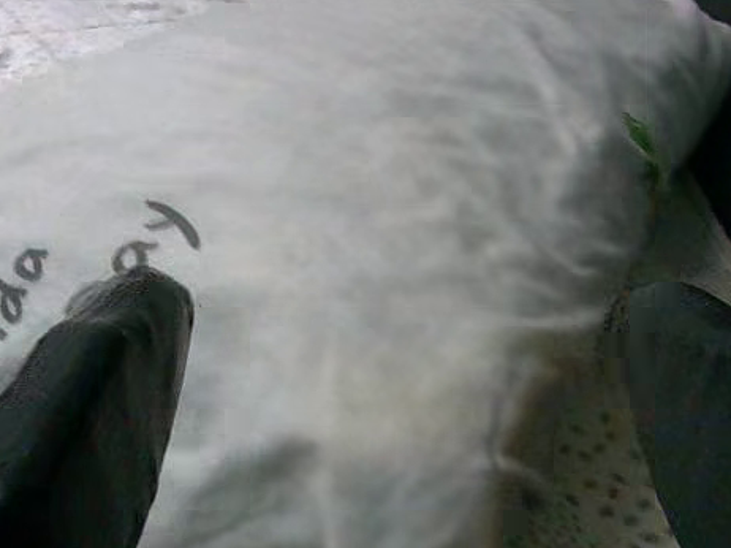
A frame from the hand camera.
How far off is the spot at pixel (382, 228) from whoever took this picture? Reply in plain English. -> Looking through the camera, the spot at pixel (382, 228) is about 241mm away.
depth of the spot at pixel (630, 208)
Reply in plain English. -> Measured from the camera, the spot at pixel (630, 208) is 309mm away.
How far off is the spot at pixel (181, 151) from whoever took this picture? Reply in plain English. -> The spot at pixel (181, 151) is at a depth of 266mm.
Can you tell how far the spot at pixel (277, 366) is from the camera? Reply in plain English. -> In camera coordinates, the spot at pixel (277, 366) has a depth of 223mm.
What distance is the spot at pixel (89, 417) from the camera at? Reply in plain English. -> Along the camera's viewing axis, the spot at pixel (89, 417) is 64mm out.
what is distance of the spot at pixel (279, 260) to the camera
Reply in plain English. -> The distance between the lens and the spot at pixel (279, 260) is 236mm.
